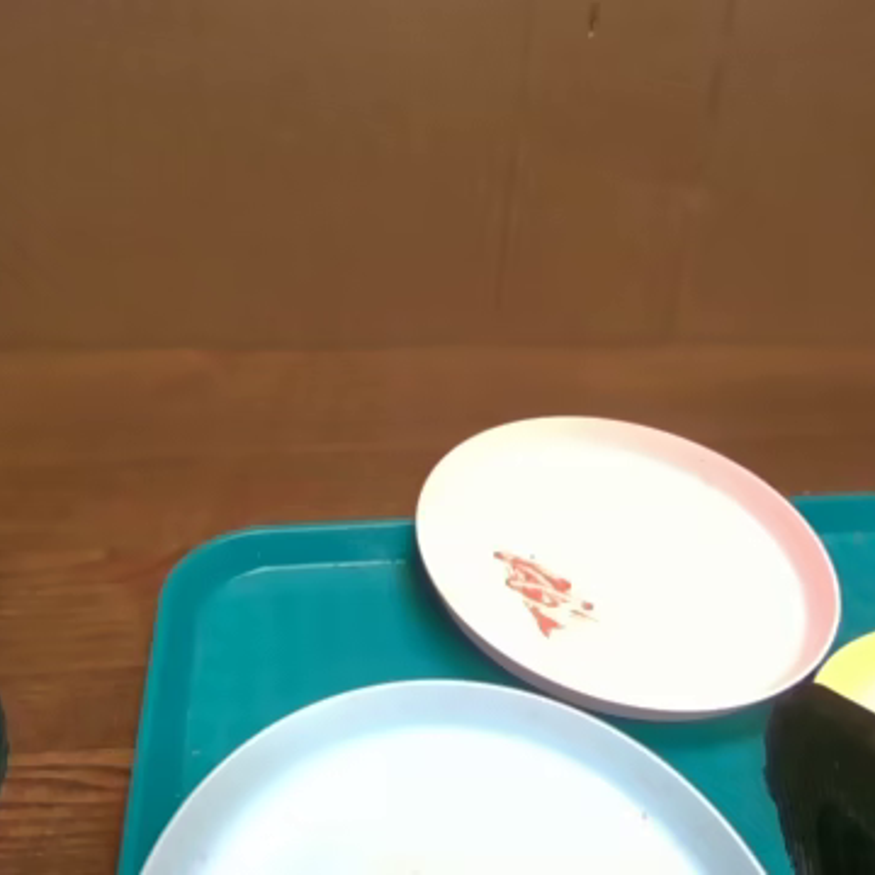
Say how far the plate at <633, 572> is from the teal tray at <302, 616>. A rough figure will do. 16 cm
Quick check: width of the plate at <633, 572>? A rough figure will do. 18 cm
